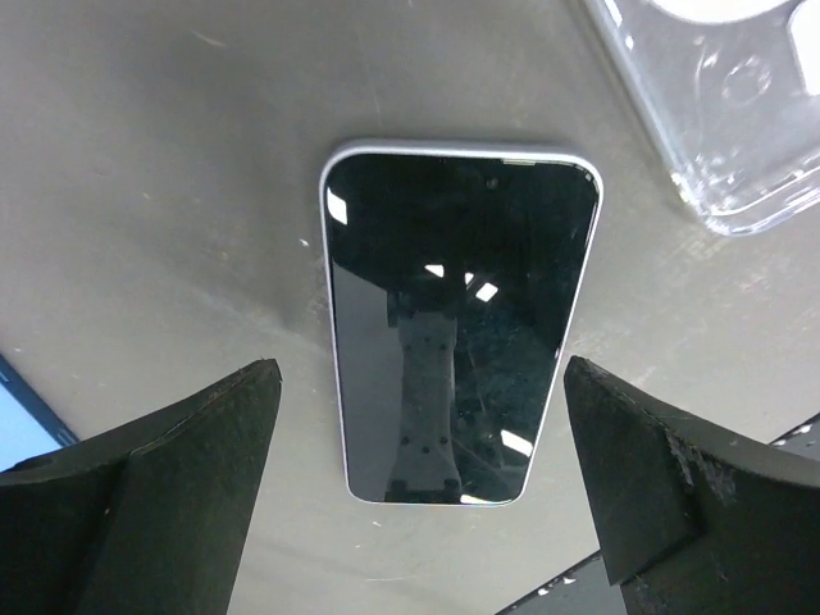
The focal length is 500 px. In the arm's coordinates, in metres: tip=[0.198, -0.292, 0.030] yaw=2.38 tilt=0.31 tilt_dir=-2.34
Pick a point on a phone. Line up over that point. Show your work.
Phone: pixel (456, 242)
Going straight down, the gripper lands at: (420, 349)
Error right in the picture ≈ 0.010 m
Error up in the picture ≈ 0.039 m
Picture right, in the arm's axes = (cos(yaw), sin(yaw)) = (cos(2.38), sin(2.38)) = (-0.724, 0.690)
Picture up, in the arm's axes = (-sin(yaw), cos(yaw)) = (-0.690, -0.724)
Move = error right × picture right + error up × picture up = 0.010 × (-0.724, 0.690) + 0.039 × (-0.690, -0.724) = (-0.034, -0.021) m
New position = tip + move = (0.198, -0.292) + (-0.034, -0.021) = (0.164, -0.313) m
Length of the move = √((-0.034)² + (-0.021)²) = 0.040 m
Lined up to begin with (within 0.02 m)? 0.040 ≥ 0.02, so no
